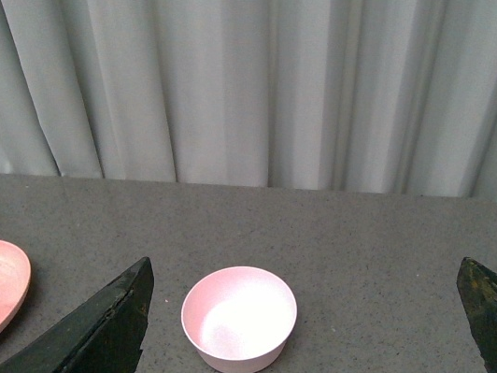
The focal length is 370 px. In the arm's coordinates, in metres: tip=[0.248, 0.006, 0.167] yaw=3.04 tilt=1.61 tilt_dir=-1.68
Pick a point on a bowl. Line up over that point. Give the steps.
Bowl: at (238, 319)
Where the gripper would land: below the picture
Gap right in the picture ≈ -0.047 m
Gap up in the picture ≈ 0.231 m
Picture right, in the arm's axes = (cos(yaw), sin(yaw)) = (cos(3.04), sin(3.04)) = (-0.995, 0.101)
Picture up, in the arm's axes = (-sin(yaw), cos(yaw)) = (-0.101, -0.995)
Move = gap right × picture right + gap up × picture up = -0.047 × (-0.995, 0.101) + 0.231 × (-0.101, -0.995) = (0.023, -0.235) m
Goal = tip + move = (0.248, 0.006) + (0.023, -0.235) = (0.271, -0.229) m
Length of the move = √(0.023² + (-0.235)²) = 0.236 m
Already lined up (within 0.02 m)? 0.236 ≥ 0.02, so no
